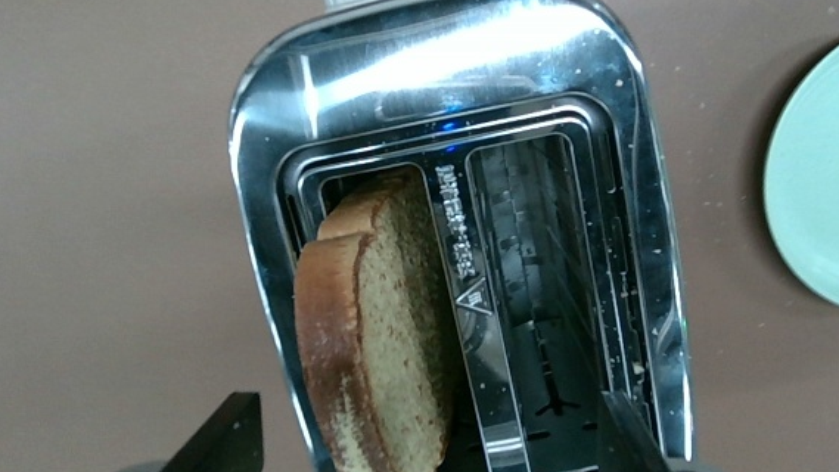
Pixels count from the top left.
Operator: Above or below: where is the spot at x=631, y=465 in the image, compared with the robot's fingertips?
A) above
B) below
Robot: B
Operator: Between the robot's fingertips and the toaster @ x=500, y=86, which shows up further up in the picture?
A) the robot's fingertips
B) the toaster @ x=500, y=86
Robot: B
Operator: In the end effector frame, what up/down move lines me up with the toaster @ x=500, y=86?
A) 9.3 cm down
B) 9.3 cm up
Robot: B
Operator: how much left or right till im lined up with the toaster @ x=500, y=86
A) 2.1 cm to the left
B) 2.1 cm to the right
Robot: B
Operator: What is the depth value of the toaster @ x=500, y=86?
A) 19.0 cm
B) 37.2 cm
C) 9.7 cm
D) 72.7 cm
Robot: A
